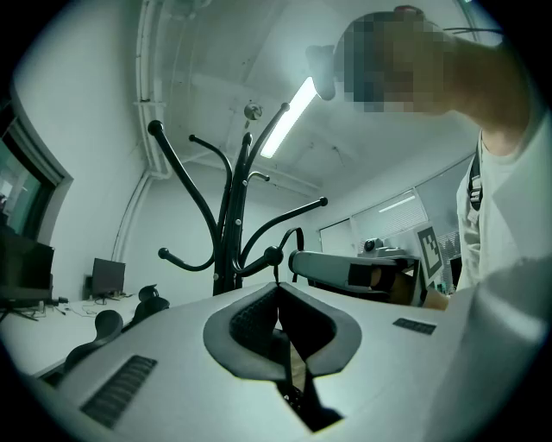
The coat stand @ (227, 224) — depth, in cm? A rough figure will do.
roughly 24cm

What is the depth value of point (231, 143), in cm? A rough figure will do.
roughly 224cm

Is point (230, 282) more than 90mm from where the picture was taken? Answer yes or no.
yes

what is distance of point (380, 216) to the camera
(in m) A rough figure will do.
roughly 2.07m

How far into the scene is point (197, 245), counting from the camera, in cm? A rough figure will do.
roughly 201cm

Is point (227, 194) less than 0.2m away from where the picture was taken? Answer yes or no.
no

